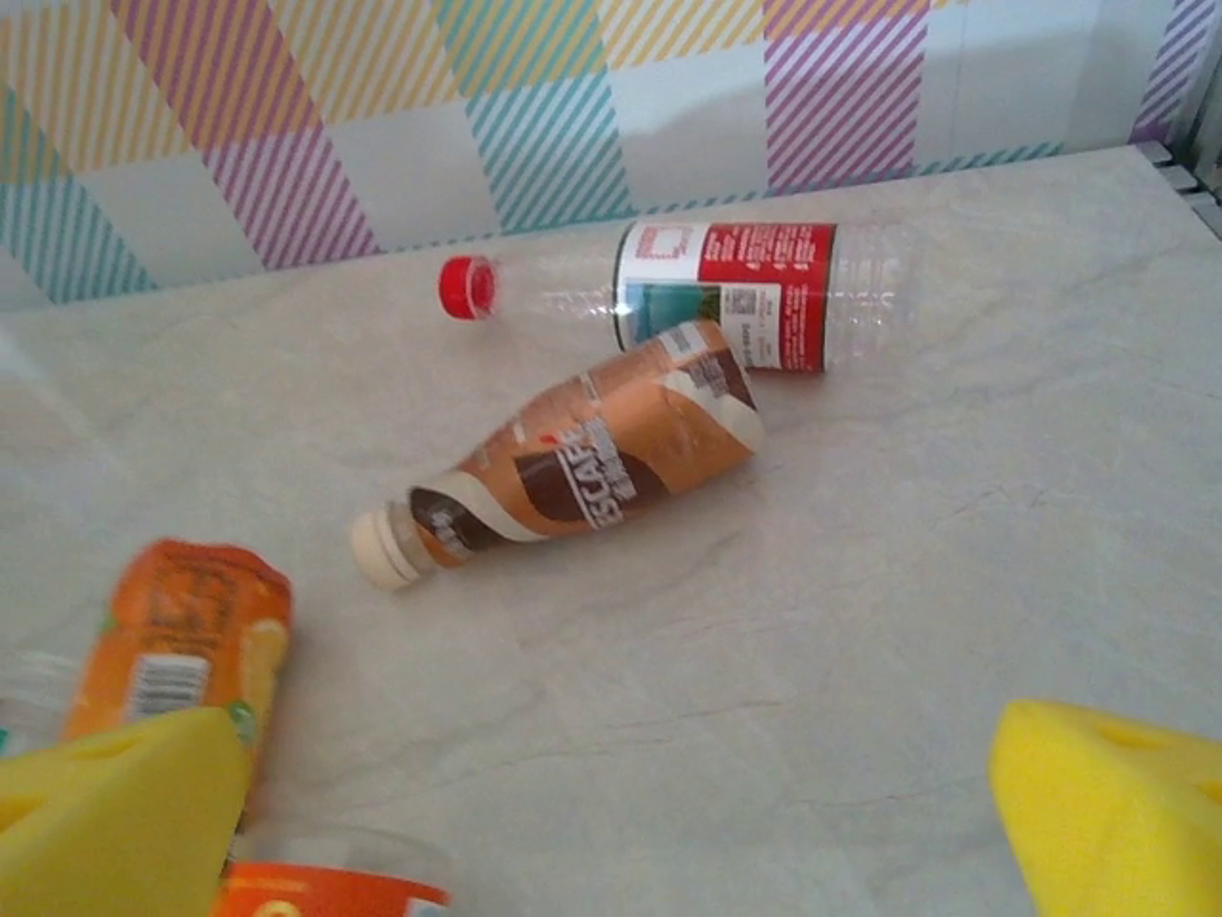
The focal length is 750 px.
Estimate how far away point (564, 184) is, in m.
0.475
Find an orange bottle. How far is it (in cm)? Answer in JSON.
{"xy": [172, 640], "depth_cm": 23.8}
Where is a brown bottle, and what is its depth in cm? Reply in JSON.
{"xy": [573, 459], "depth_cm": 26.8}
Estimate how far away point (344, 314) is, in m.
0.451
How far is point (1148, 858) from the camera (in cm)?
6.8
